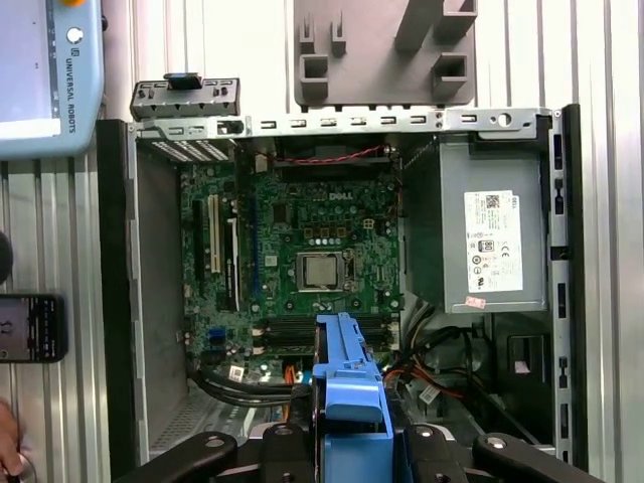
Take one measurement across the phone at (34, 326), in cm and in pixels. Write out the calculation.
Actual size ≈ 8.0 cm
Edge pixels: (34, 293), (34, 362)
Apparent size = 362 − 293 = 69 px
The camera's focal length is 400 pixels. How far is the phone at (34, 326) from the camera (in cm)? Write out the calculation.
Depth = focal length × actual size ÷ apparent size = 400 × 8.0 ÷ 69 = 46.4 cm
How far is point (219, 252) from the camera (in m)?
0.434
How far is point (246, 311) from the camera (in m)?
0.446
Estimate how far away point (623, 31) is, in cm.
46.4
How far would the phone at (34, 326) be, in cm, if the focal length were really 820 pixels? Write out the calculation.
Depth = focal length × actual size ÷ apparent size = 820 × 8.0 ÷ 69 = 95.1 cm
